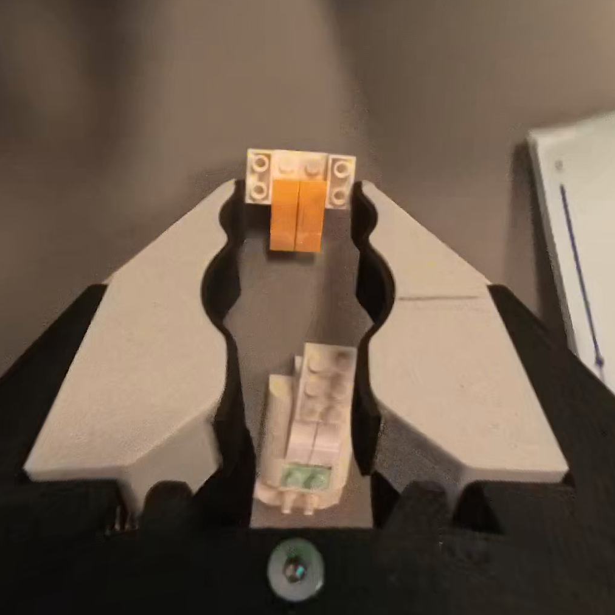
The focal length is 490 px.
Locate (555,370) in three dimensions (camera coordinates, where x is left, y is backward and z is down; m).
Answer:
(-0.038, -0.080, 0.009)

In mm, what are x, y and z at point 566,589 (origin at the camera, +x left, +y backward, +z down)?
(-26, -54, 27)

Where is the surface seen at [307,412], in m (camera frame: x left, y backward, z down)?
(0.000, -0.156, 0.029)

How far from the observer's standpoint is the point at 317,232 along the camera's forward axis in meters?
0.15

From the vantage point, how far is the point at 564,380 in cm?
7.8

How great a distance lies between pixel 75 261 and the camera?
16.1 centimetres

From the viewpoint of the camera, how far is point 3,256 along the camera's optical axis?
159 mm

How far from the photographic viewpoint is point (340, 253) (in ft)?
0.54

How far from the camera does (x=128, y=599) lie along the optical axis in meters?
0.05

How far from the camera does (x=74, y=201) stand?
0.15 m

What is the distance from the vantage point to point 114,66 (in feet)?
0.46

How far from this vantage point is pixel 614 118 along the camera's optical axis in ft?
0.50

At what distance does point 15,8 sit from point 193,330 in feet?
0.40
